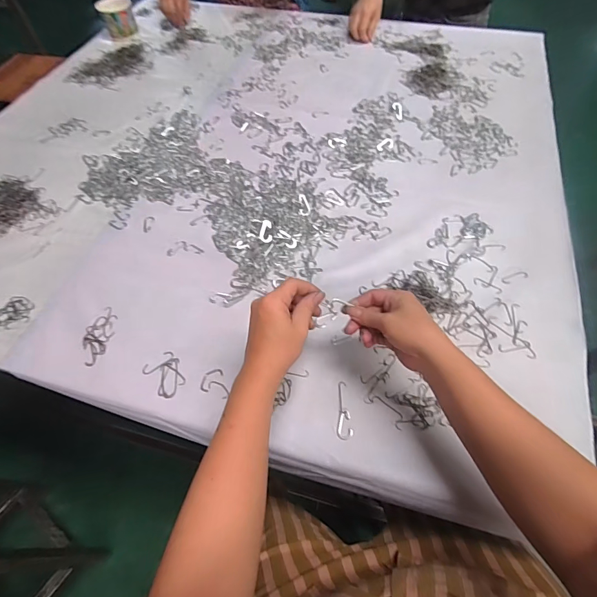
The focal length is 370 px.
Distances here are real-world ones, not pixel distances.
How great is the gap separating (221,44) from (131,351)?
0.908 m

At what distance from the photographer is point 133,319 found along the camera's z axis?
56.6cm

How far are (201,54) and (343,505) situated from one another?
1263 millimetres

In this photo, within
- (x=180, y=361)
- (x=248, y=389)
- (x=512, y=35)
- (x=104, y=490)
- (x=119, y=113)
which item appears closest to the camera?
(x=248, y=389)

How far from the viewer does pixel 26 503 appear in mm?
1056

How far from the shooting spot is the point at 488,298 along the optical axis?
54.9 centimetres

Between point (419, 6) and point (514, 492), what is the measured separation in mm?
1272

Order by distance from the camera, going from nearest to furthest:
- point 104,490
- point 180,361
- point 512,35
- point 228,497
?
point 228,497 → point 180,361 → point 512,35 → point 104,490

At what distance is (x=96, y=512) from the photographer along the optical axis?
114.9cm

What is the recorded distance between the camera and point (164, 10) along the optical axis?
1042 millimetres

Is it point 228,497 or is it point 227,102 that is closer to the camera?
point 228,497

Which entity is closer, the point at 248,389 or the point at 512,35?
the point at 248,389

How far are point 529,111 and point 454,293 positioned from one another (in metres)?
0.537

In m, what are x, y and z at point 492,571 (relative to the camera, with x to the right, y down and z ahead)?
(0.229, 0.322, 0.435)

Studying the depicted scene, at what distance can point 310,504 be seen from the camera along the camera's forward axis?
3.496 ft

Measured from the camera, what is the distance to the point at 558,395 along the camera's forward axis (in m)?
0.468

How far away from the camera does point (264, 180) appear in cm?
71.2

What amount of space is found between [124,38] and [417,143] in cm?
89.7

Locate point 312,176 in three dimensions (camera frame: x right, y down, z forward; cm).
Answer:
(2.9, -23.6, 71.9)

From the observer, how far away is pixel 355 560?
0.465 meters

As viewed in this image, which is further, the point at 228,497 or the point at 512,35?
the point at 512,35

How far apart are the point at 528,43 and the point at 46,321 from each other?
1278mm

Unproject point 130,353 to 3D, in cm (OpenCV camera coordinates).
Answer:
(-23.6, 7.7, 53.4)
